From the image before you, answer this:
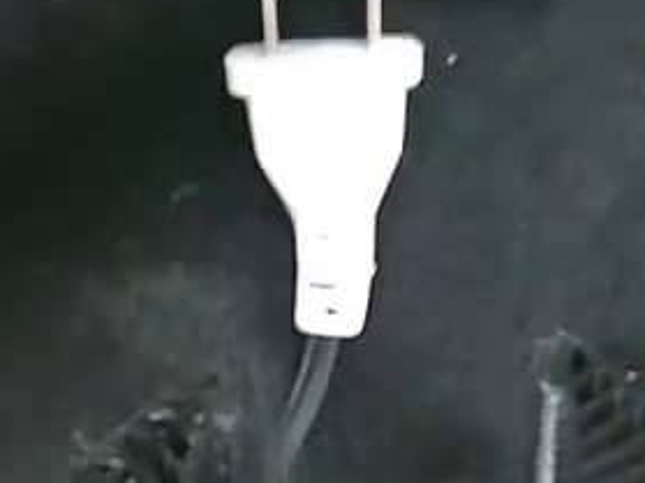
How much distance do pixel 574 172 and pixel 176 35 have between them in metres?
0.056

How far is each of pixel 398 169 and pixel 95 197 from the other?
0.134ft

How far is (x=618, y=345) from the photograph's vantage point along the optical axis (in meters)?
0.148

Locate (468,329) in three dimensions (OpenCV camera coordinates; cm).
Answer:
(2.0, 1.2, 14.7)

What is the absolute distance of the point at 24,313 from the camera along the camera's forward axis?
0.144 meters

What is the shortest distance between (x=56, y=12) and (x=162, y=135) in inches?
0.80

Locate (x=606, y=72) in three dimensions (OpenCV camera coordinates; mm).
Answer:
(38, -23, 140)

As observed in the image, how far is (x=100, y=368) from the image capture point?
146 millimetres

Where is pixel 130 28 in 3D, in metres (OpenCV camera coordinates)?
(-0.025, -0.028, 0.137)

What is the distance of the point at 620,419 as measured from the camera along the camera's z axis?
0.365 feet

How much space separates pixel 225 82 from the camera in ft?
0.456

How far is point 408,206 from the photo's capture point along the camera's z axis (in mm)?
143

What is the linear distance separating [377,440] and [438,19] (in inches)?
2.33

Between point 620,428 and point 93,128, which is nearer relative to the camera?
point 620,428

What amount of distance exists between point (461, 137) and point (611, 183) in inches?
0.87

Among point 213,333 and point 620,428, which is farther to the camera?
point 213,333

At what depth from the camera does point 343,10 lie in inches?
5.41

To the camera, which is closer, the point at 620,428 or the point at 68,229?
the point at 620,428

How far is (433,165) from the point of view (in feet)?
0.465

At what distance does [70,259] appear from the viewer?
0.469 ft
